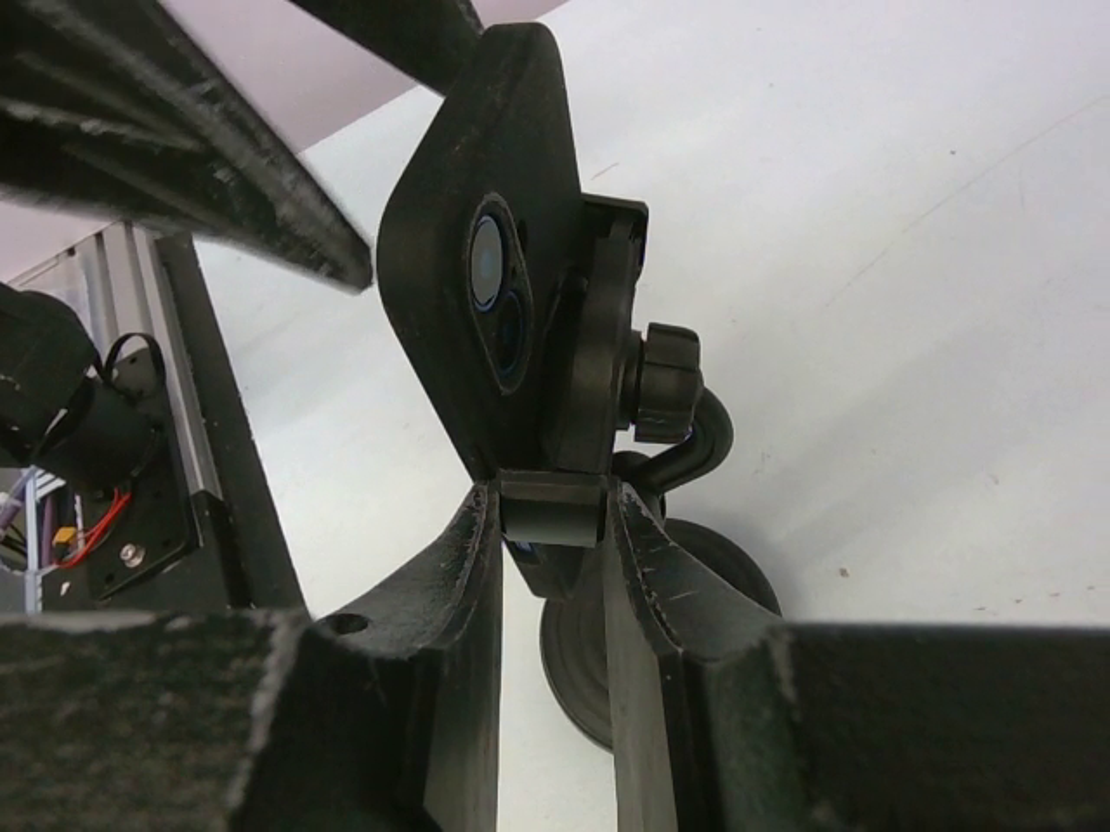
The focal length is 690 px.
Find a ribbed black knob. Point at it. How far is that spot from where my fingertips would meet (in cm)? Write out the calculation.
Where the fingertips would meet: at (553, 491), depth ≈ 14.9 cm
Ribbed black knob: at (668, 394), depth ≈ 16.2 cm
Ahead = object depth - fingertip depth = 16.2 - 14.9 = 1.3 cm
Right of the fingertips ≈ 2.7 cm
Down from the fingertips ≈ -2.2 cm
Total distance = √(ahead² + right² + down²) = √(1.3² + 2.7² + (-2.2)²) = 3.7 cm
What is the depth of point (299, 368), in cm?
49.5
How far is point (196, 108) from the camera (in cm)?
11.8
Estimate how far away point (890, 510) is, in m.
0.334
